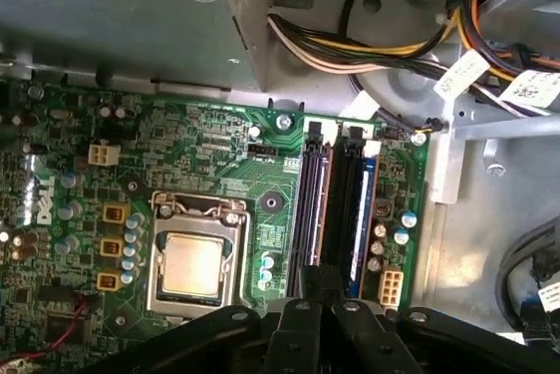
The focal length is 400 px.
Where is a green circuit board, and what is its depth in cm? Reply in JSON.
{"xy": [182, 146], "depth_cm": 20.9}
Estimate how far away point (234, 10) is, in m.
0.092
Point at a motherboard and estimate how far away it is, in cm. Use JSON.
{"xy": [139, 212], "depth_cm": 21.0}
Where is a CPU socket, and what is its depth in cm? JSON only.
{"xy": [200, 240], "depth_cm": 20.8}
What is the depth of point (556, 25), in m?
0.170
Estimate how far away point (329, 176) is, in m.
0.196
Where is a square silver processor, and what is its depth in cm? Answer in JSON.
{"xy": [191, 267], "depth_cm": 20.9}
